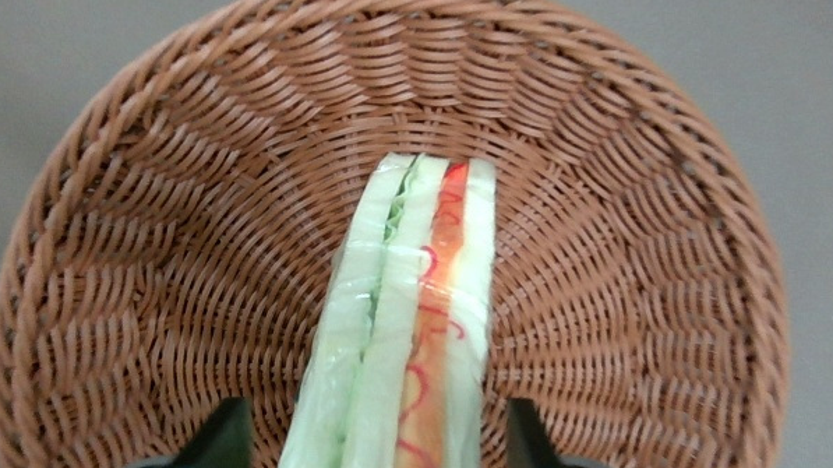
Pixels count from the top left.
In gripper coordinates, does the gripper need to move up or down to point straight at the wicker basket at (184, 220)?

Move the gripper up.

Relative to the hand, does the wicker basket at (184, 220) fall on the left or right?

For the wicker basket at (184, 220), it's left.

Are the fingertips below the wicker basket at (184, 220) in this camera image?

Yes.

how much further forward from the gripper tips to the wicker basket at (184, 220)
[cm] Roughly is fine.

Approx. 7 cm.

